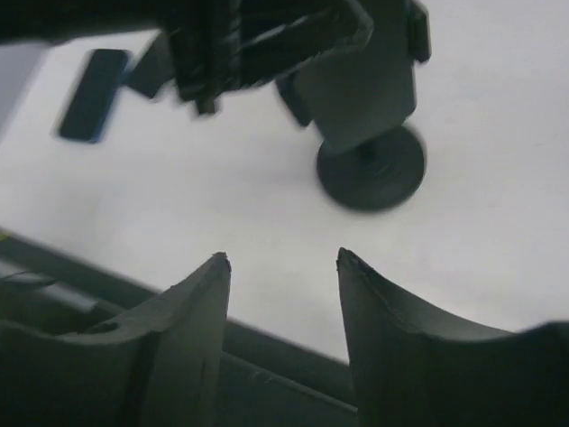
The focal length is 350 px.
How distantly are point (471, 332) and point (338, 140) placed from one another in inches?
7.84

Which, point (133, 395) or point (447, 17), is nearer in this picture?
point (133, 395)

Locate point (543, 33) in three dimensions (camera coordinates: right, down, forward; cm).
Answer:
(27.9, -19.3, 37.6)

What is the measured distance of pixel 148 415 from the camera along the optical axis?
6.5cm

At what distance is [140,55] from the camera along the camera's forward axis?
48.1 centimetres

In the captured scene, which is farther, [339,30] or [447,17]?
[447,17]

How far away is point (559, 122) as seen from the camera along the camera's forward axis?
34.6cm

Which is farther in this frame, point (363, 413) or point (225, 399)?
point (225, 399)

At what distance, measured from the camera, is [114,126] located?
46.2cm

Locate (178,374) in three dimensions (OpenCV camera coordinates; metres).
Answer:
(-0.023, 0.035, 0.076)

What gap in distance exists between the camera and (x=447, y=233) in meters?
0.338

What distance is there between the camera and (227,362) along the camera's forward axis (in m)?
0.345

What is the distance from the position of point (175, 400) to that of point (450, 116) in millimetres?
386

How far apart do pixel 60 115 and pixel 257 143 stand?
293mm

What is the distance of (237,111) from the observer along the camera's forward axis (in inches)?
16.87

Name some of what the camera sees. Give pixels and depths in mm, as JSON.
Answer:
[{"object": "round-footed stand", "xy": [371, 168], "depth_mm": 352}]

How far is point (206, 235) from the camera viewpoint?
0.390 meters

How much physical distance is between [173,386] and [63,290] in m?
0.412
